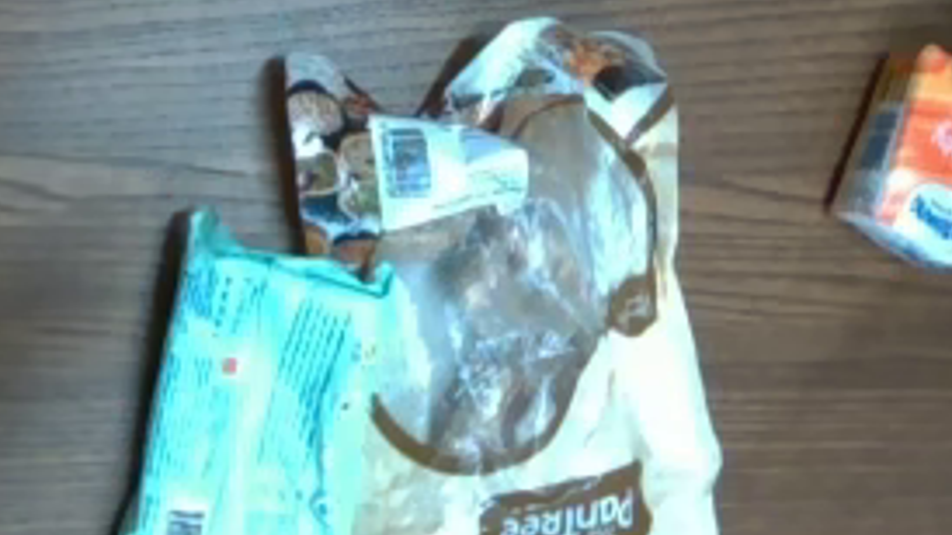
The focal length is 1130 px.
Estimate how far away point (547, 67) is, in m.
0.385
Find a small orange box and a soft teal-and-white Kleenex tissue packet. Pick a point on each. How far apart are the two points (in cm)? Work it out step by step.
Small orange box: pixel (932, 147), depth ≈ 43.3 cm
Soft teal-and-white Kleenex tissue packet: pixel (251, 463), depth ≈ 36.3 cm
Difference in the image plane ≈ 27.6 cm
Depth difference = 43.3 − 36.3 = 7.0 cm
Straight-line distance = √(difference in the image plane² + depth difference²) = √(27.6² + 7.0²) = 28.5 cm
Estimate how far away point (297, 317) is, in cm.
35.7
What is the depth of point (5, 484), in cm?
36.5
